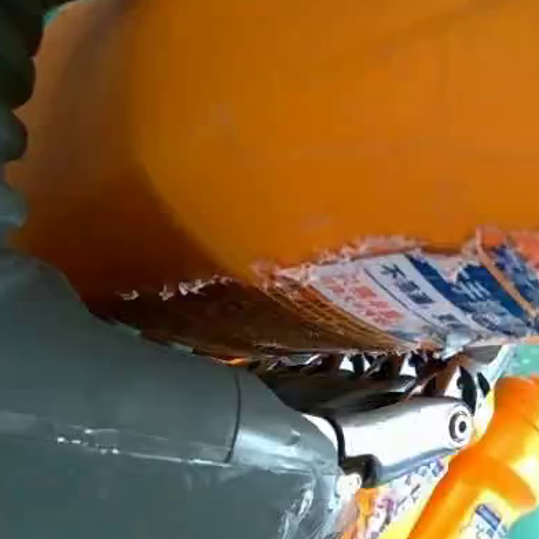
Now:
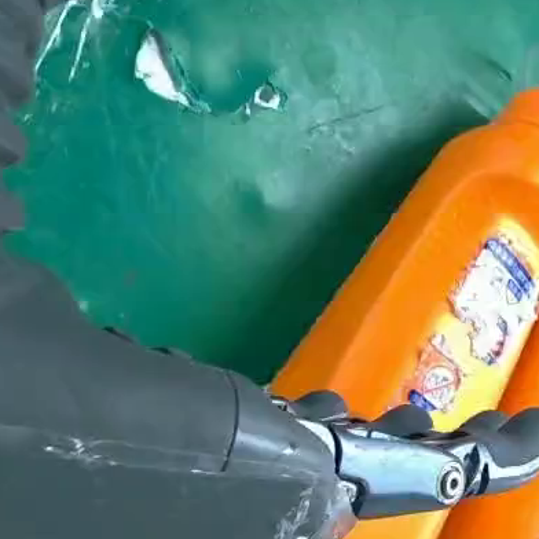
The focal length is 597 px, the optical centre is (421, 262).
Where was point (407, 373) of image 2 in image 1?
hidden
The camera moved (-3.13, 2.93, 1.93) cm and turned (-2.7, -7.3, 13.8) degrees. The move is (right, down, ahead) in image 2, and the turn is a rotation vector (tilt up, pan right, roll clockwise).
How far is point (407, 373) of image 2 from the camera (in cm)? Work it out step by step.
Match in image 1: hidden, so can't triangulate
Depth ~ 20.2 cm
